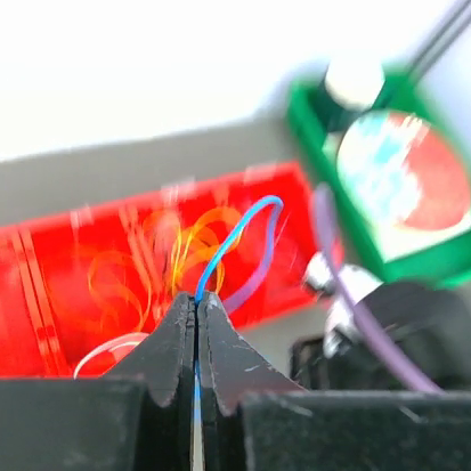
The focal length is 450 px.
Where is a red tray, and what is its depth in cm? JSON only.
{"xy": [2, 302], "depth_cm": 52.1}
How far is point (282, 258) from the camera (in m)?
0.625
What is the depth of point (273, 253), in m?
0.623
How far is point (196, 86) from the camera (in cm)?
67.0
